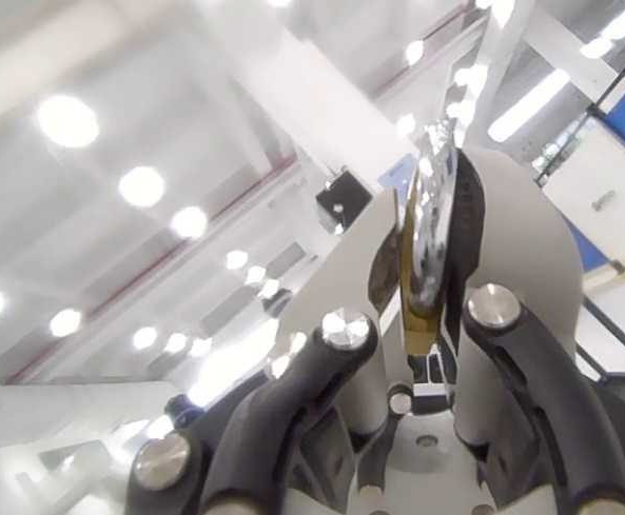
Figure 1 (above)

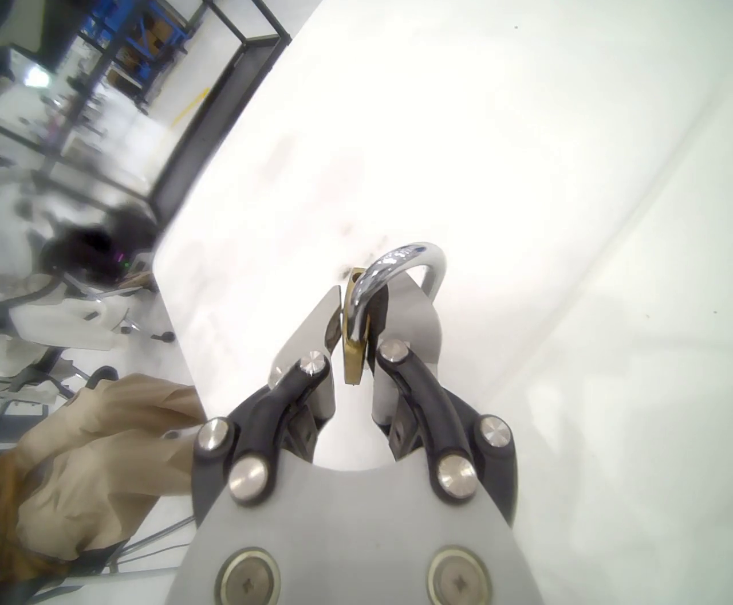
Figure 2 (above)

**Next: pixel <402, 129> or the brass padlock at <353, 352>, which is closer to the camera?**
brass padlock at <353, 352>

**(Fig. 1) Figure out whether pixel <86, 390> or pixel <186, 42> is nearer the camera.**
pixel <186, 42>

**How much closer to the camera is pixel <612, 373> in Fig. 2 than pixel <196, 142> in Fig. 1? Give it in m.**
4.75

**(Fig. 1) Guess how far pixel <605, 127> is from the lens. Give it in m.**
3.08

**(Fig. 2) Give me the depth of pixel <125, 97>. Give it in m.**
2.58

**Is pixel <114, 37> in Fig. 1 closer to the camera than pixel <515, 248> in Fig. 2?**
No.

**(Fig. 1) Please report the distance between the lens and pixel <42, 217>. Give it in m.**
4.54

